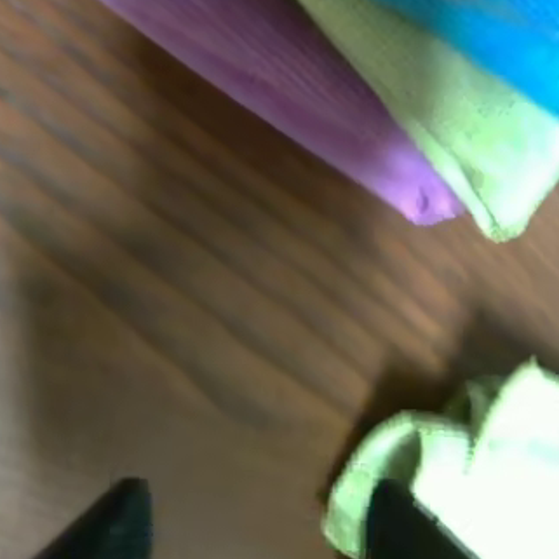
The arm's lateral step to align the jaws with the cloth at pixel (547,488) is 10.0 centimeters right.
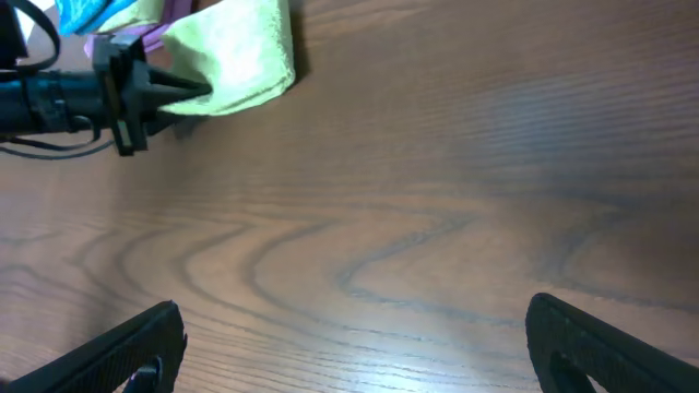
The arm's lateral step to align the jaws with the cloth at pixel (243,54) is 10.6 centimeters left.
